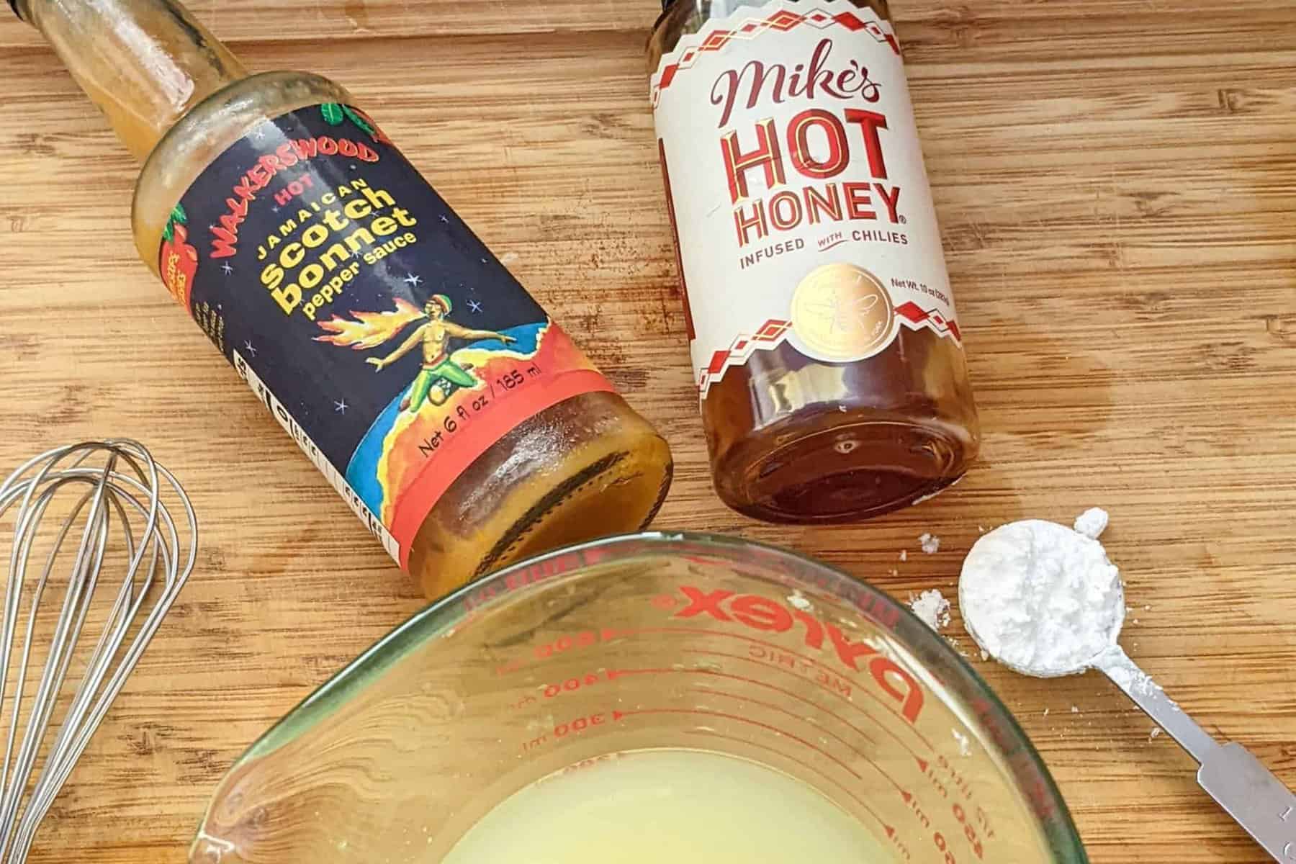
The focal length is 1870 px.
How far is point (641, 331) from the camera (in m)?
0.453
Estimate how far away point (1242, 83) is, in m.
0.465
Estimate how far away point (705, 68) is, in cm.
41.9
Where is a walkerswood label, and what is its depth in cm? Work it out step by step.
Location: (364, 314)
Edges: (225, 154), (485, 450)
Apparent size = √((485 − 225)² + (450 − 154)²) = 394 px
Physical size ≈ 8.5 cm
Distance from the camera = focal length × physical size ÷ apparent size = 1870 × 8.5 ÷ 394 = 40.3 cm
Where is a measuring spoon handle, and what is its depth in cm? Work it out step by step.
Location: (1156, 703)
Edges: (1103, 653), (1209, 754)
Apparent size = √((1209 − 1103)² + (754 − 653)²) = 146 px
Physical size ≈ 3.2 cm
Distance from the camera = focal length × physical size ÷ apparent size = 1870 × 3.2 ÷ 146 = 41.0 cm
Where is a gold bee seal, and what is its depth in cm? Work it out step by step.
Location: (842, 312)
Edges: (796, 290), (891, 335)
Apparent size = √((891 − 796)² + (335 − 290)²) = 105 px
Physical size ≈ 2.3 cm
Distance from the camera = focal length × physical size ÷ apparent size = 1870 × 2.3 ÷ 105 = 41.0 cm
